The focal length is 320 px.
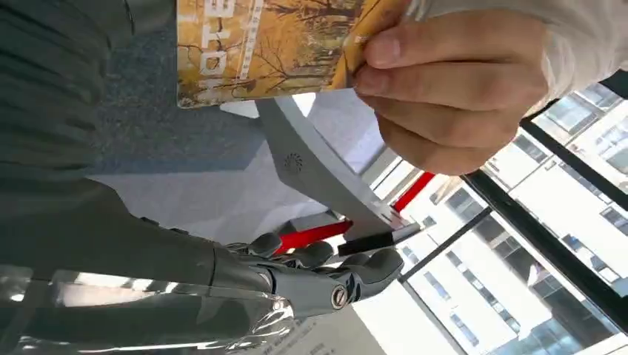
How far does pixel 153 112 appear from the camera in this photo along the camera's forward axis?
1.406 metres

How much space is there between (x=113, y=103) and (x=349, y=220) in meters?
1.045

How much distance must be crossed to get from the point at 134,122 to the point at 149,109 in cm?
8.7

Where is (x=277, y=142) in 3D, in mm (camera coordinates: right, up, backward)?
(-166, 167, -1427)

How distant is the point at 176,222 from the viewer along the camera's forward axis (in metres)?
2.213

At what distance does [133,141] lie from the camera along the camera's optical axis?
4.804 feet

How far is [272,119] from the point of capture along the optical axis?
144.6 centimetres

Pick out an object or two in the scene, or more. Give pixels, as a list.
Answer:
- yellow-orange printed card (259, 45)

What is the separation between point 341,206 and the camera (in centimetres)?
125.8

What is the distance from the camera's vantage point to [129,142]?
145.4 centimetres

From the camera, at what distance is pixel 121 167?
60.38 inches

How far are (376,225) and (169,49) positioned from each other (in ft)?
3.420

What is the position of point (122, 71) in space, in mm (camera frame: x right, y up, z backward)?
(-717, 406, -1185)

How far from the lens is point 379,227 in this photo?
1.169 metres
